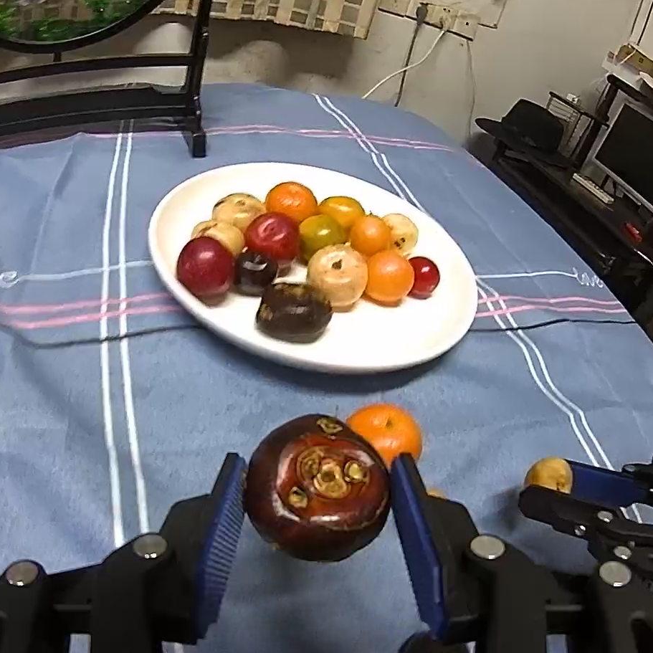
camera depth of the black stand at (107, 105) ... 426 mm.
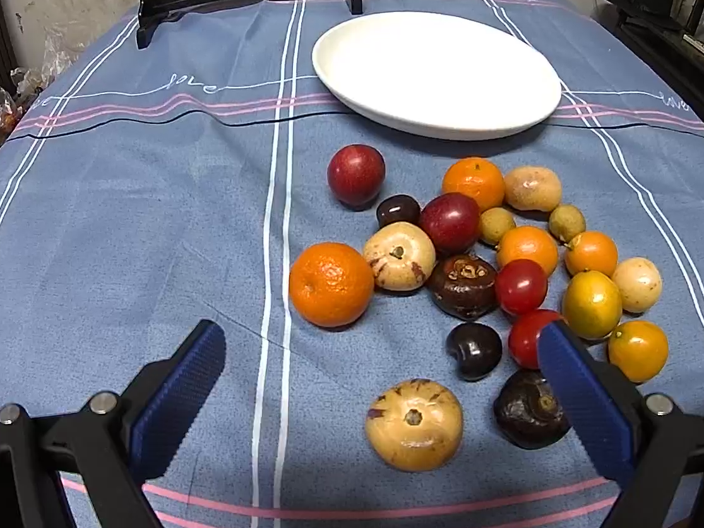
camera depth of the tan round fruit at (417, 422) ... 155 mm.
